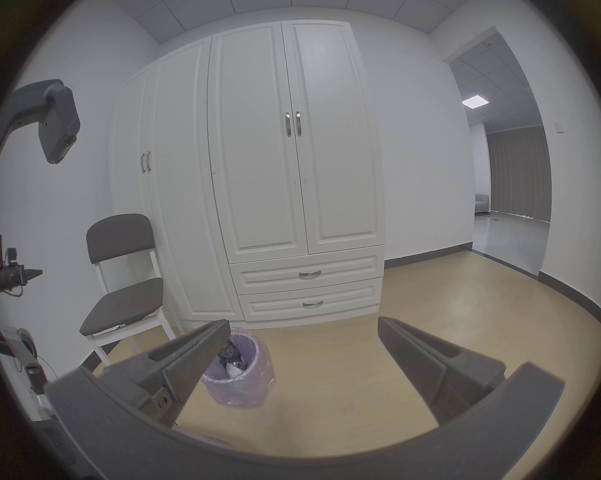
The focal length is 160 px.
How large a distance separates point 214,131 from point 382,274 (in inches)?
43.36

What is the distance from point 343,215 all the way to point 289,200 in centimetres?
25.7

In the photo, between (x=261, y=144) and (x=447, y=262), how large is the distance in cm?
188.3

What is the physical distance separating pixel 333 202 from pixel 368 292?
53.3cm

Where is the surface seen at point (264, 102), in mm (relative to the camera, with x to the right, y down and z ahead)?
(-158, -619, 584)

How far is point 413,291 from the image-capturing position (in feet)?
3.326

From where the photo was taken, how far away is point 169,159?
61.8 centimetres

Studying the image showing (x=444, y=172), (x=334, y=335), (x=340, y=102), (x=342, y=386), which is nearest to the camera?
(x=342, y=386)

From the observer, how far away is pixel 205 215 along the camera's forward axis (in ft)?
2.301

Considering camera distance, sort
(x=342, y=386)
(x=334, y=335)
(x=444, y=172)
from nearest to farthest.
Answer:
1. (x=342, y=386)
2. (x=334, y=335)
3. (x=444, y=172)

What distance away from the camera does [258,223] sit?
72.6 centimetres

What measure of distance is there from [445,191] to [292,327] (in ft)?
5.957

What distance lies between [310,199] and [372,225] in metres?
0.330

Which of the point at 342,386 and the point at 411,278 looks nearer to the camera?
the point at 342,386

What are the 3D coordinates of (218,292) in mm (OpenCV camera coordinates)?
(-446, 286, 808)

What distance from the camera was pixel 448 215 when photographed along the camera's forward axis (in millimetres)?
1292

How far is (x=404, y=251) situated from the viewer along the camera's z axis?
137.0 cm

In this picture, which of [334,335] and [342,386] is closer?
[342,386]

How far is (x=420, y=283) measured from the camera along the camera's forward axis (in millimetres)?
1085

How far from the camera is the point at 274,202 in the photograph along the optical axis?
2.315 feet

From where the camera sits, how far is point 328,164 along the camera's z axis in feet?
2.204

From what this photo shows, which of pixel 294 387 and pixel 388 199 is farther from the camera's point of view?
pixel 388 199

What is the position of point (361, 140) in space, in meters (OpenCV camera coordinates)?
(0.281, -0.459, 0.645)
